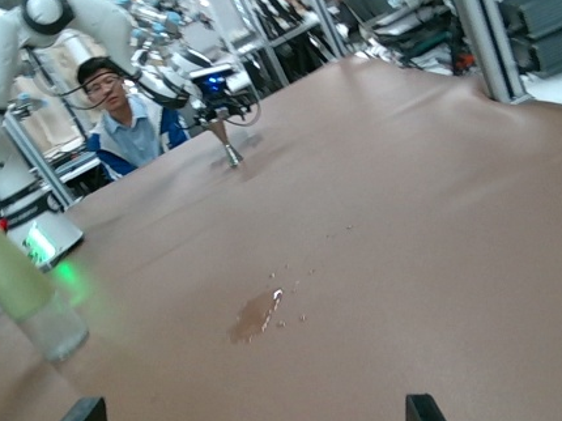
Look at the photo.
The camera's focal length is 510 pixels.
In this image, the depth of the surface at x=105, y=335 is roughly 744 mm.
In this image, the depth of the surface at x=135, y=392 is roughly 569 mm.
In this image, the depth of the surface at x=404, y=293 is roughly 491 mm.
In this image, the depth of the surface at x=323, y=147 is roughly 1034 mm.
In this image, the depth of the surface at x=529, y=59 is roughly 827 mm.
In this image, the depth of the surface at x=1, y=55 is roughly 1147 mm.
